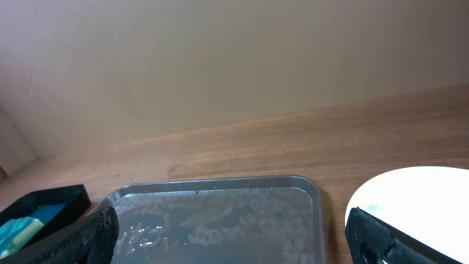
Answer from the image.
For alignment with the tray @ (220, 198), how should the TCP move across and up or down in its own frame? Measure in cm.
Aligning the claw with the tray @ (220, 198) in the gripper's own frame takes 2.1 cm to the left and 18.9 cm down.
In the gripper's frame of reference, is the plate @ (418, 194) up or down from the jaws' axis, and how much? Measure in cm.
The up/down offset of the plate @ (418, 194) from the tool axis, in the gripper frame, is 11.5 cm down.
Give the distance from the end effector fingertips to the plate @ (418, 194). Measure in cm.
From the fingertips, the distance to the plate @ (418, 194) comes to 29.3 cm.
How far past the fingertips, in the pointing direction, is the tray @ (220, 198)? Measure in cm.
Moving straight along its axis, the tool tip reaches the level of the tray @ (220, 198) after 23.5 cm.
